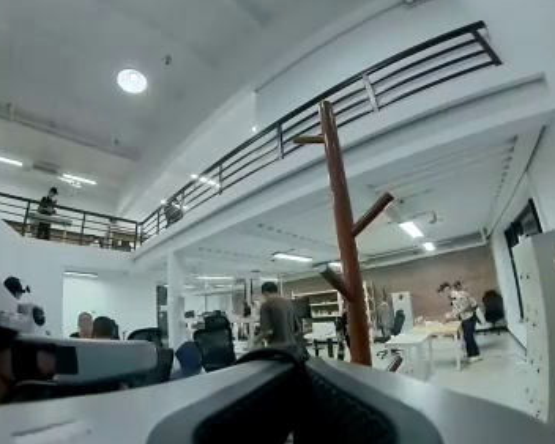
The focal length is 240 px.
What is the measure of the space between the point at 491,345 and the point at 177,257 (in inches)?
272.85

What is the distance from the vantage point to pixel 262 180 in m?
2.821

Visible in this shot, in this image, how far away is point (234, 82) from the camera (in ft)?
13.781

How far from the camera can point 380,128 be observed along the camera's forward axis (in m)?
1.891

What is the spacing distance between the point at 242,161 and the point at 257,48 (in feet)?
7.342

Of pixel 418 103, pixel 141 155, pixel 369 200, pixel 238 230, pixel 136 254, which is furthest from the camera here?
pixel 141 155

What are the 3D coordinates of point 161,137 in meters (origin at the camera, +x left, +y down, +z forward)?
(3.167, -2.305, 6.169)

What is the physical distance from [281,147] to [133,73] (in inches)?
118.69

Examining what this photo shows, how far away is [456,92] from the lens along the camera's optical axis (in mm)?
1487

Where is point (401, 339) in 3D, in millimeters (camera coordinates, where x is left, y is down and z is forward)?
(-2041, 1960, 3356)

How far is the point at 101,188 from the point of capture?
8002 mm

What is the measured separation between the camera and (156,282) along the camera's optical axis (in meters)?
7.098

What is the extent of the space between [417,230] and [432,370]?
258.3cm

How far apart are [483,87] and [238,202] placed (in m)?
2.882

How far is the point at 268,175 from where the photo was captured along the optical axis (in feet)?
9.035

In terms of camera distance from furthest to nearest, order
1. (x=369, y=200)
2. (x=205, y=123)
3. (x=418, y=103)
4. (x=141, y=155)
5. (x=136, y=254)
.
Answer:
(x=141, y=155) > (x=136, y=254) > (x=205, y=123) > (x=369, y=200) > (x=418, y=103)

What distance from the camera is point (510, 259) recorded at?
160.10 inches

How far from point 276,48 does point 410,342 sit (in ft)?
17.270

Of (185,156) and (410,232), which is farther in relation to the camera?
(185,156)

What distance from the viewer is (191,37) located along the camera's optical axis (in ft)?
12.739

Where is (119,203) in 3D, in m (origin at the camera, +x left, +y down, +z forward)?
(6.127, -0.770, 8.548)

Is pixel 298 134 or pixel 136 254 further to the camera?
pixel 136 254

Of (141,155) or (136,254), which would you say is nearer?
(136,254)
